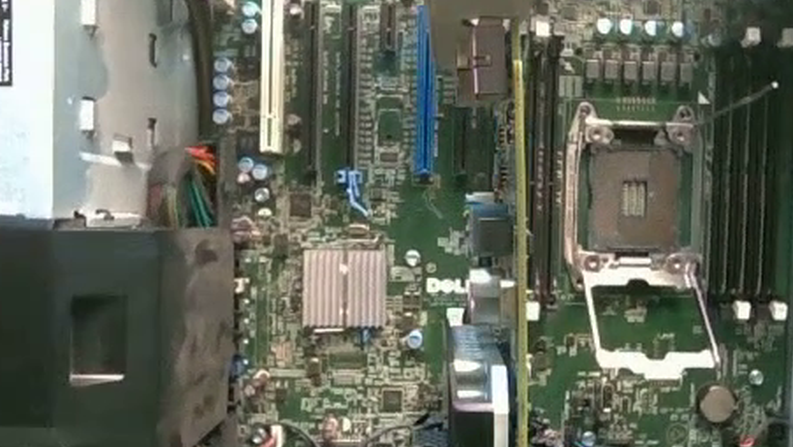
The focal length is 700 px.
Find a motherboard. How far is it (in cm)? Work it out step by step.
Location: (371, 182)
Edges: (229, 171), (788, 171)
Apparent size = 788 - 229 = 559 px
Real size ≈ 30.7 cm
Distance = focal length × real size / apparent size = 700 × 30.7 / 559 = 38.4 cm
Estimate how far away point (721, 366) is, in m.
0.39
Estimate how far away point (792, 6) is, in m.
0.38
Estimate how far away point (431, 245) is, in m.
0.38
